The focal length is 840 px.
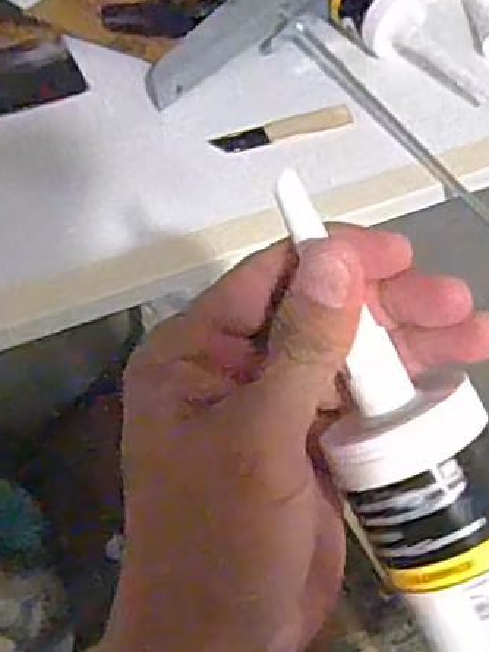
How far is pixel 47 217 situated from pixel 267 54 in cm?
20.4

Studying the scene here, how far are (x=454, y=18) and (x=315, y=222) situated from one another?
0.49 metres

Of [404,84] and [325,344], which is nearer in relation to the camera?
[325,344]

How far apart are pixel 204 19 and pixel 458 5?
20.6 cm

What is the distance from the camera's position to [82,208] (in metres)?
0.55

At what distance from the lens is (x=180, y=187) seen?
56.6 cm

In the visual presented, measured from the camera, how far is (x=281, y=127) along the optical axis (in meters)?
0.59

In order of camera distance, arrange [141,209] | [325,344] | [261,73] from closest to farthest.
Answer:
[325,344]
[141,209]
[261,73]

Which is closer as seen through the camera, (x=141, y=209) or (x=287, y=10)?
(x=141, y=209)

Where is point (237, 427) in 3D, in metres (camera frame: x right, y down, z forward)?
(-0.002, 0.029, 0.238)

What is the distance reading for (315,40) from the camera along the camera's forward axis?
2.047ft

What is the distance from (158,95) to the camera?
60.2 cm

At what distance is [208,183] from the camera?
569mm

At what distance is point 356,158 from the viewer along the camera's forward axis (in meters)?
0.60

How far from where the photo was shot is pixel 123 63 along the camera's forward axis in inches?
24.69

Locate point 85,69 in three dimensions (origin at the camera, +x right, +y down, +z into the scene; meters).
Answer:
(-0.114, -0.184, 0.627)

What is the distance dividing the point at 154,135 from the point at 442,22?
0.24 metres

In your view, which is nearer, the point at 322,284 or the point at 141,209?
the point at 322,284

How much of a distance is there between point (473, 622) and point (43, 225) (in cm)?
38.8

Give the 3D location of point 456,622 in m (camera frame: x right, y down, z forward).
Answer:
(0.061, 0.086, 0.235)

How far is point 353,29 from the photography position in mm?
628

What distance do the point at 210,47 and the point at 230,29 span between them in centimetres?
2.1

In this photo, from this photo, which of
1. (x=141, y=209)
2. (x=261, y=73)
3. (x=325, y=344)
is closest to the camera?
(x=325, y=344)
